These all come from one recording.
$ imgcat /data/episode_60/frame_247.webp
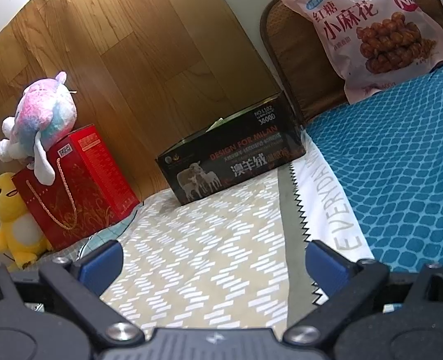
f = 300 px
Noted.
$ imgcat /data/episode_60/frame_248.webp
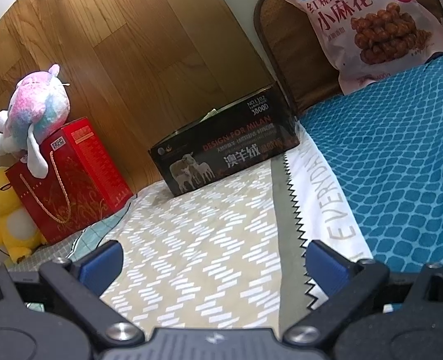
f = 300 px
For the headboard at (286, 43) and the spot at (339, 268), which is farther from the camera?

headboard at (286, 43)

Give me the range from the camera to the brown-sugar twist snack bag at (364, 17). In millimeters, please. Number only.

355

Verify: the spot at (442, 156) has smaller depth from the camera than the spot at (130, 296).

yes

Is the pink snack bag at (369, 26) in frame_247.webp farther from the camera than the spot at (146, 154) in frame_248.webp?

no

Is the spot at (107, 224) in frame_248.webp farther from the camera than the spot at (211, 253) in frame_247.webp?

yes

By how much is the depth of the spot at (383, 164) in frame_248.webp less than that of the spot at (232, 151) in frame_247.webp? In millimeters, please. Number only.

175

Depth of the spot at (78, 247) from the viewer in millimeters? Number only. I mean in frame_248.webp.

431

